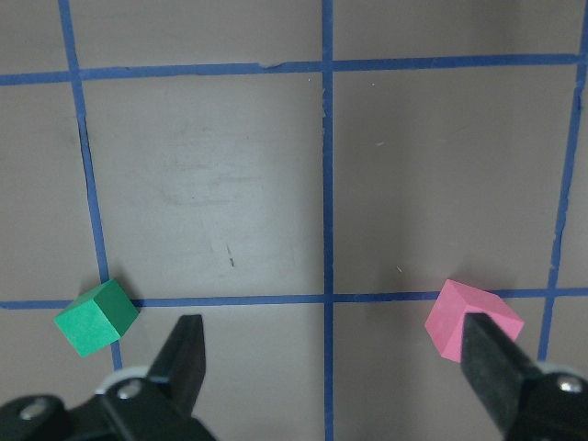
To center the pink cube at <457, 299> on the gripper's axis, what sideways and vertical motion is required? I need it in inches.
It's 5.3 in right and 3.6 in down in the gripper's frame.
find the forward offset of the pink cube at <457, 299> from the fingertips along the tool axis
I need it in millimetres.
Looks like 250 mm.
